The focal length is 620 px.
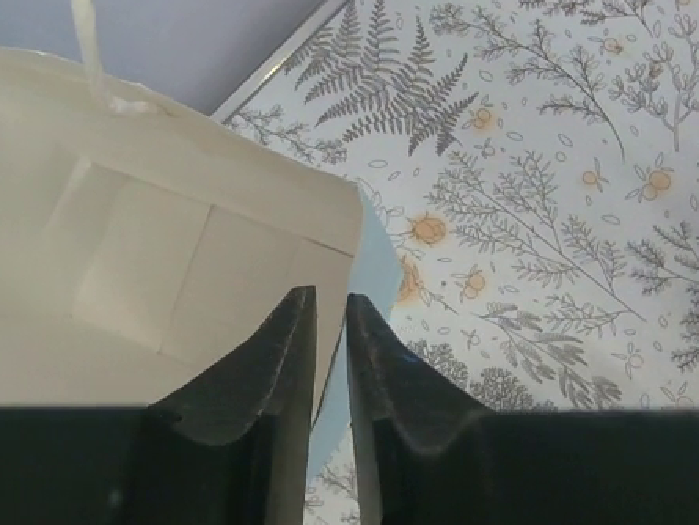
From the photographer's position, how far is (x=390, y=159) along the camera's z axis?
1.350 ft

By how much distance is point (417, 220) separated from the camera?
406mm

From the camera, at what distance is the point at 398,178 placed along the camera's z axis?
0.410 metres

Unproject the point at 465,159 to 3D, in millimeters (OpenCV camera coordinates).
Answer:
(76, -68, 405)

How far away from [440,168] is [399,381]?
331mm

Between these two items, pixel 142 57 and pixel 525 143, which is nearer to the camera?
pixel 142 57

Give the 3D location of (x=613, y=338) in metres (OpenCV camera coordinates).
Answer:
(0.163, 0.047, 0.386)

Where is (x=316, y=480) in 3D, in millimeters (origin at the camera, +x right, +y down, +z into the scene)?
(-21, 139, 402)

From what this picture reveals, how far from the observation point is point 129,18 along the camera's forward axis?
0.339 meters

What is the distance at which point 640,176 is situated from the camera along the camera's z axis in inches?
15.39

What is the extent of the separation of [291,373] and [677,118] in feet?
1.256

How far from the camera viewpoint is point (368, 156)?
41.4 cm

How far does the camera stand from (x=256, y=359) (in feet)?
0.323

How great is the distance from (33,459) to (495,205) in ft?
1.274

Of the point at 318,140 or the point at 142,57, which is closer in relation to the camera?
the point at 142,57

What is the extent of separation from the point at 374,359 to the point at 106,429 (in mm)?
69

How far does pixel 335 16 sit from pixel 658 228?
0.841 feet

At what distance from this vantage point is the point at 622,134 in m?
0.394

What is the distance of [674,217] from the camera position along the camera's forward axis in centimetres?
38.6

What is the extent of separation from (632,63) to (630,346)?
0.182 metres
